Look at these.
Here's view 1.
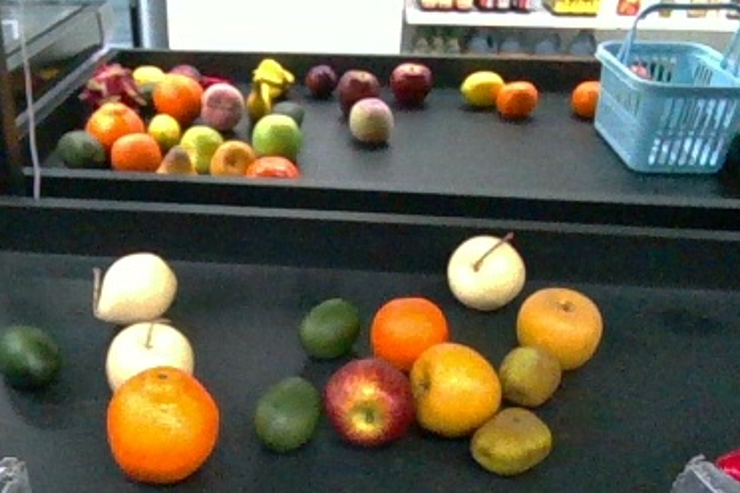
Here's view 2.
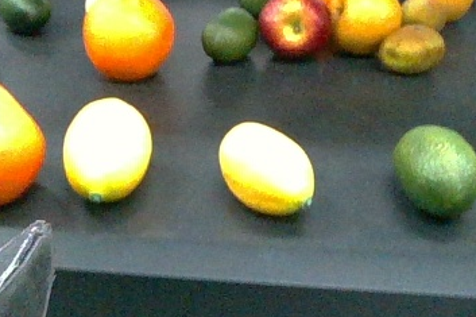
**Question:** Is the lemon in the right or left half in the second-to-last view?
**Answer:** right

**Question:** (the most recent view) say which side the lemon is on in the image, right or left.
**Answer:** left

